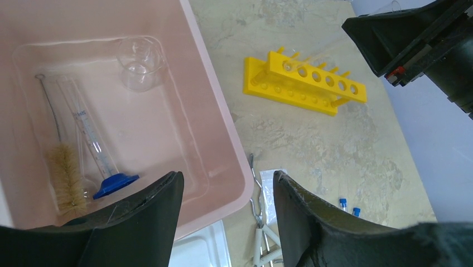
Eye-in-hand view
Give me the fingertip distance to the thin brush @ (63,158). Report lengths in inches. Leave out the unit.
9.9
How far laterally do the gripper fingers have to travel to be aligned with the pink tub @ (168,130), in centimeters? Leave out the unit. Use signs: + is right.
-10.6
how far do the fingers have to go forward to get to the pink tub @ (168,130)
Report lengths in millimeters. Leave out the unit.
180
